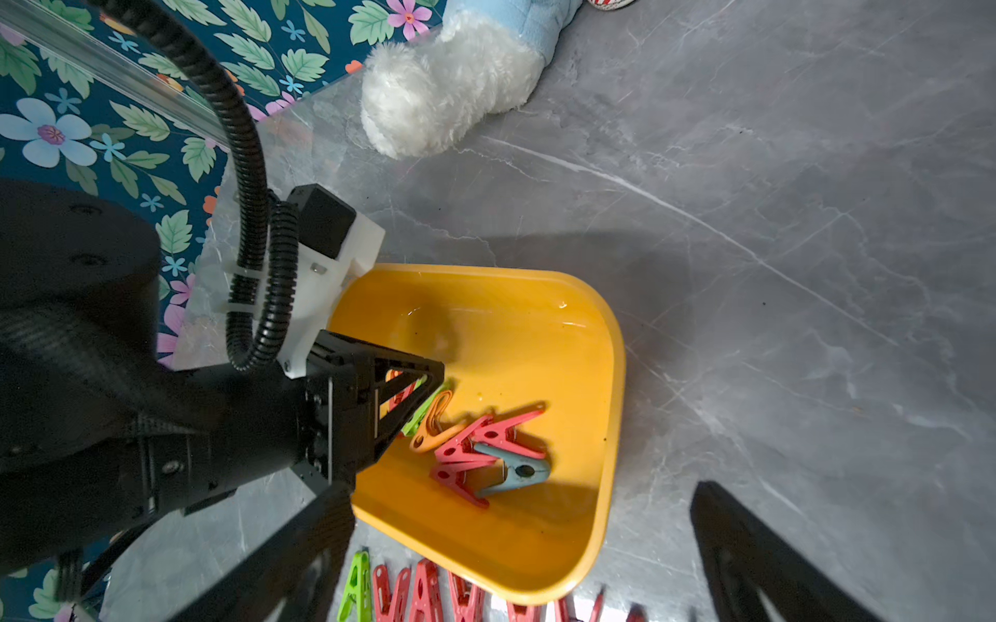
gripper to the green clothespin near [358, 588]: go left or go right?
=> left
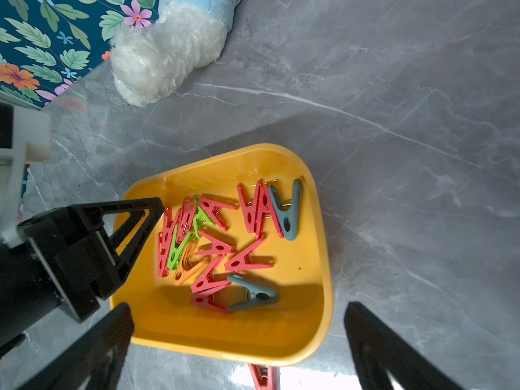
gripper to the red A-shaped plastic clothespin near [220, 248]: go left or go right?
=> left
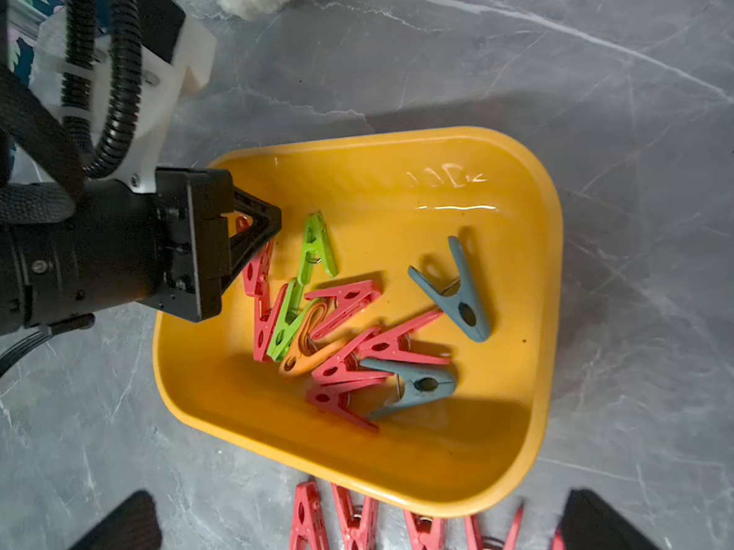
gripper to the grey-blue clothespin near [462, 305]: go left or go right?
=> right
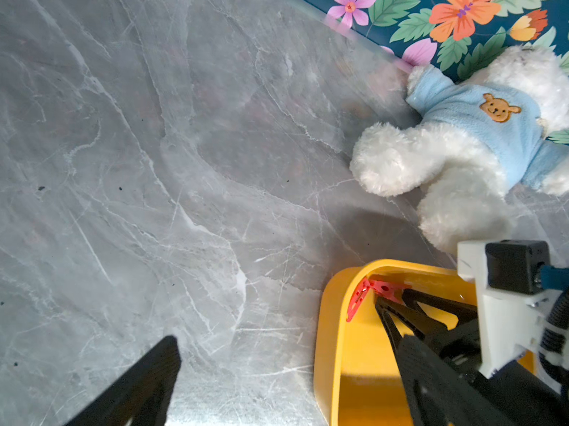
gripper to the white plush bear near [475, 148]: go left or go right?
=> right
